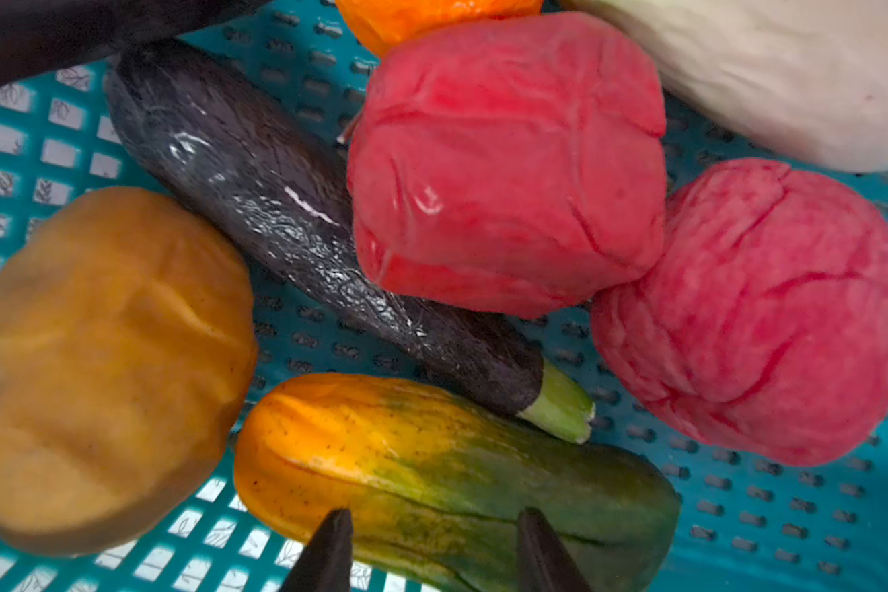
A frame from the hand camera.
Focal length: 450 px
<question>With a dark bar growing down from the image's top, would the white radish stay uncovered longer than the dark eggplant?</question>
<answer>no</answer>
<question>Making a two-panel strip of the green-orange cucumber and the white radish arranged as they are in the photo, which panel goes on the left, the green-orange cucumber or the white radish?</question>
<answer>the green-orange cucumber</answer>
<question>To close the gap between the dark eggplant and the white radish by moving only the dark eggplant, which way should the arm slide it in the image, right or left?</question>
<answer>right</answer>
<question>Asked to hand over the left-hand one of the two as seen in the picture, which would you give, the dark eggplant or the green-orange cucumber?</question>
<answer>the dark eggplant</answer>
